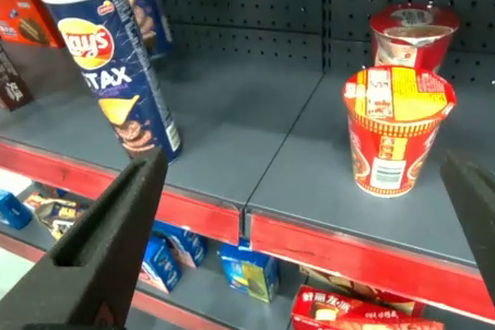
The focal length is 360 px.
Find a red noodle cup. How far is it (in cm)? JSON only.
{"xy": [415, 27], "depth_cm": 43.2}
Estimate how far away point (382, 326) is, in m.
0.578
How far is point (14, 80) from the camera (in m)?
0.558
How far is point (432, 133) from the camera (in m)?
0.319
